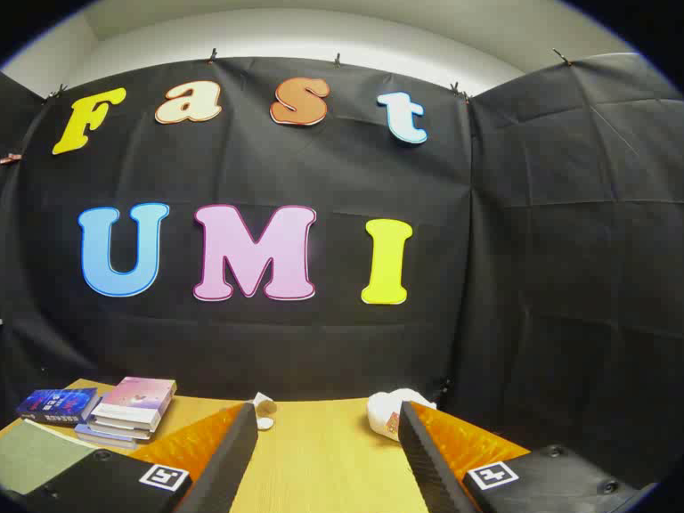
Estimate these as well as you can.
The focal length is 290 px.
1. Give me the range from the camera to the pale wooden table seen at (x=312, y=480).
around 14.7 in
2. Give me the range from the camera to the point at (x=455, y=342).
around 39.7 in
3. Give me the range from the camera to the point at (x=231, y=215).
around 31.9 in
4. Give me the range from the camera to the point at (x=241, y=297).
around 31.6 in
5. Give me the range from the camera to the point at (x=215, y=350).
around 30.3 in
6. Give me the range from the camera to the point at (x=272, y=118).
around 34.1 in
7. Is the point at (x=266, y=447) more in the foreground than the point at (x=297, y=237)? Reply YES or NO.
YES
